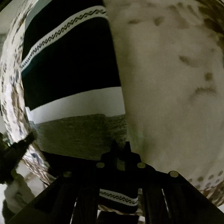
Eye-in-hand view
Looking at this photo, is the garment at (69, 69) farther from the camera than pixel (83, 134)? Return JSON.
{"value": false}
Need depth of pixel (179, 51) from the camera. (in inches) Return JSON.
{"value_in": 2.6}
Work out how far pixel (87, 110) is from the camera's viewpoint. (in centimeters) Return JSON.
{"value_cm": 11.1}
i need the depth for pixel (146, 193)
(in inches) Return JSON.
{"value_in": 1.9}
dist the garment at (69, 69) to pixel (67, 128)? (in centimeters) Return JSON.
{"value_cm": 7.4}
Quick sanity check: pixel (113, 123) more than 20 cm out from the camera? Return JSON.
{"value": false}
